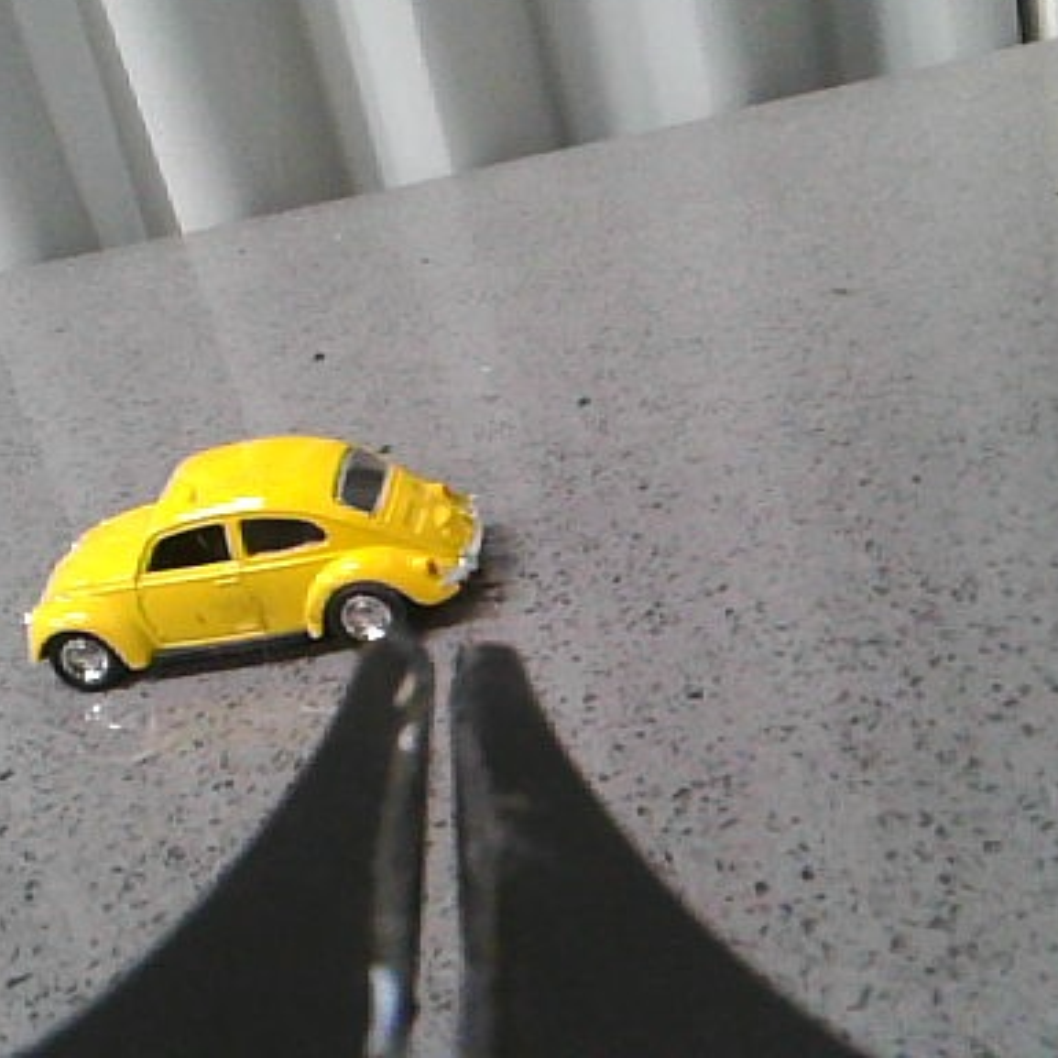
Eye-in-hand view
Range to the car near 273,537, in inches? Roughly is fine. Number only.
12
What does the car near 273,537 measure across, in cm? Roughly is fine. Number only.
5
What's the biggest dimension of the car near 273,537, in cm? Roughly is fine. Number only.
10
